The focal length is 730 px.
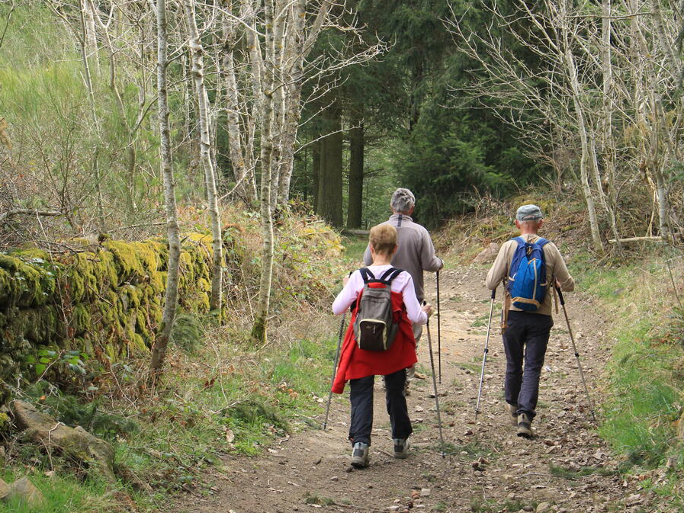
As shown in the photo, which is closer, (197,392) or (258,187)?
(197,392)

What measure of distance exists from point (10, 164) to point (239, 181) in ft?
10.7

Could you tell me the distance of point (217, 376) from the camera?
7.31 meters

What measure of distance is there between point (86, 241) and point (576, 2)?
14.7 m

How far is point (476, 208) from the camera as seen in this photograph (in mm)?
21496

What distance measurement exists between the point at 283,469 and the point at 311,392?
87.3 inches

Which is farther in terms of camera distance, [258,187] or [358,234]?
[358,234]

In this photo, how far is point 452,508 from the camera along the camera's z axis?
5346 millimetres

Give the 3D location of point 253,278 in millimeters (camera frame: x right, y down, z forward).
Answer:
(-1324, 330, 10920)

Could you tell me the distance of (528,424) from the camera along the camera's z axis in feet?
22.8

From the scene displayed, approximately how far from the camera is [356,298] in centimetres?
608

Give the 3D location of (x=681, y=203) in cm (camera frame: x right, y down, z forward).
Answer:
(560, -88, 1222)

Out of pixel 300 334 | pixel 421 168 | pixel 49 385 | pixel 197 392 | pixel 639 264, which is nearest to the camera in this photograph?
pixel 49 385

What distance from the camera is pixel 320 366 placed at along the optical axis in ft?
30.3

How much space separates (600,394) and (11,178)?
6.60 metres

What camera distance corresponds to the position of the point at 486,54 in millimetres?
20890

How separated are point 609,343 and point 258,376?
544 centimetres

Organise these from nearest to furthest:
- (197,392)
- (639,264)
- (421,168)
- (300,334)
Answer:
(197,392) < (300,334) < (639,264) < (421,168)

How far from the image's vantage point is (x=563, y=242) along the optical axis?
18136 mm

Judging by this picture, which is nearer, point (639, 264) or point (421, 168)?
point (639, 264)

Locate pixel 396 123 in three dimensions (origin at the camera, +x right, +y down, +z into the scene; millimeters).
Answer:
(1834, -4504, 24848)

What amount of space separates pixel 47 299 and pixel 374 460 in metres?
3.04

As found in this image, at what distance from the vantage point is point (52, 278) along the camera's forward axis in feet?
17.8
